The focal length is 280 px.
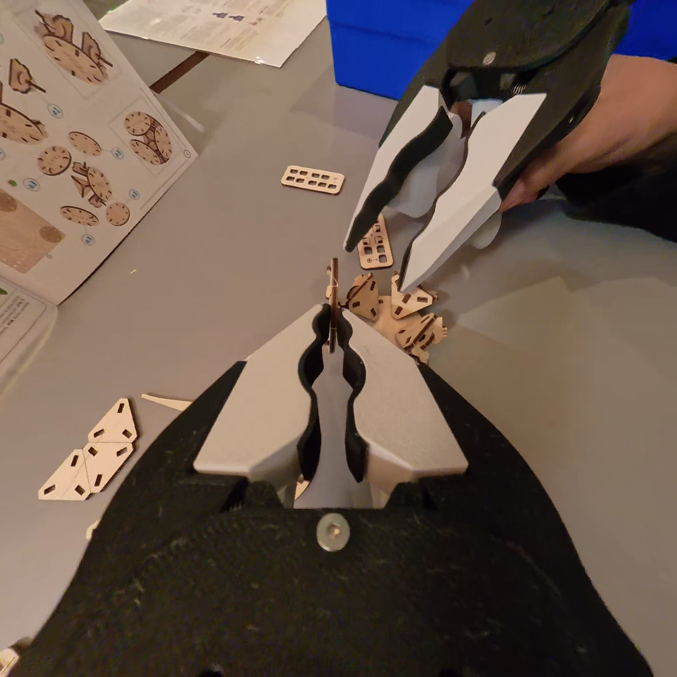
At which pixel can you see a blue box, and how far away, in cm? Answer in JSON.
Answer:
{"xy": [373, 47], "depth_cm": 26.9}

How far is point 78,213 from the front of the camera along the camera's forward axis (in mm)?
208

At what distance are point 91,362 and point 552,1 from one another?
1.035 feet

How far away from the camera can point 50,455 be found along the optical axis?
17.0 centimetres

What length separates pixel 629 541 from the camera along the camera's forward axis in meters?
0.15

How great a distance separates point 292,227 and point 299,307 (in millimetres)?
77

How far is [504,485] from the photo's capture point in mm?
62

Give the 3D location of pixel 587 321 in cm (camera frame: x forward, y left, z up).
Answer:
(19.7, -17.3, 1.2)

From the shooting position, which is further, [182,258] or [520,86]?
[182,258]

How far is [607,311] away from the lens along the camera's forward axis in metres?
0.20

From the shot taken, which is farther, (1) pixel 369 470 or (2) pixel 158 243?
(2) pixel 158 243

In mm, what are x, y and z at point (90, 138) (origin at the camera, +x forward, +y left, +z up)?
(207, 181, 146)

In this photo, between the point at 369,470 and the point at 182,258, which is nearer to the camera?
the point at 369,470

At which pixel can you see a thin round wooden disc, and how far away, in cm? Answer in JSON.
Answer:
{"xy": [333, 293], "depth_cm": 13.5}

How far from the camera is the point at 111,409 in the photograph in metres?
0.18

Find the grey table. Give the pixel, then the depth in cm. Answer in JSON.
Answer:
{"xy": [219, 274], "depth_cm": 22.0}

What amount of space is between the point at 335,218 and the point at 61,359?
224mm

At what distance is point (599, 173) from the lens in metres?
0.21

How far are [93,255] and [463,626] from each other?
29.3cm

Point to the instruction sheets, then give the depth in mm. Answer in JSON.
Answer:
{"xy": [66, 146], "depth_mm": 197}

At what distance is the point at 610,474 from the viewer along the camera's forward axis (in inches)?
6.29

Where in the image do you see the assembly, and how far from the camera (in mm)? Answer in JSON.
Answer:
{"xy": [399, 311], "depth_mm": 180}
